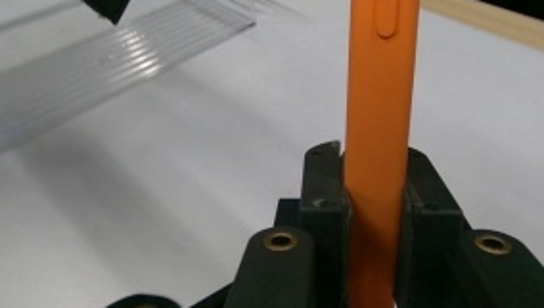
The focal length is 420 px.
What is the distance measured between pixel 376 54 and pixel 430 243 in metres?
0.034

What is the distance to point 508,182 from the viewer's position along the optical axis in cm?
22.6

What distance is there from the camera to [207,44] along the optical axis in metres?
0.360

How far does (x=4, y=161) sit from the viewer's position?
280 mm

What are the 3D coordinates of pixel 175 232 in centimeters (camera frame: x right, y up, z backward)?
(-5.0, -4.1, -22.7)

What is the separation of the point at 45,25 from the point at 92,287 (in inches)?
11.57

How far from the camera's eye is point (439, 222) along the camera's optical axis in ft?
0.227

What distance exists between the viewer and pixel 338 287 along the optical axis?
7.5 centimetres

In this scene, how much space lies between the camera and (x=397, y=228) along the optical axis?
80 millimetres

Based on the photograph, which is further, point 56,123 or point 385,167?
point 56,123

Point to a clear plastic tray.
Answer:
[96, 31]

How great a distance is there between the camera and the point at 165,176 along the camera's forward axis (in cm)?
25.7

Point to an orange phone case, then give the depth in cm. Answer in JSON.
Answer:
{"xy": [384, 88], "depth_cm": 7.1}

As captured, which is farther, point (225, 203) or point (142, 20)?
point (142, 20)

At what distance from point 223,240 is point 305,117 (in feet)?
0.343

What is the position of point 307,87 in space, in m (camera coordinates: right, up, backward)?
(0.027, 0.050, -0.307)

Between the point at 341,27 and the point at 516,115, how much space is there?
0.167 m

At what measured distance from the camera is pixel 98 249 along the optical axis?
0.225 metres

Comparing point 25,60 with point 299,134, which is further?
point 25,60
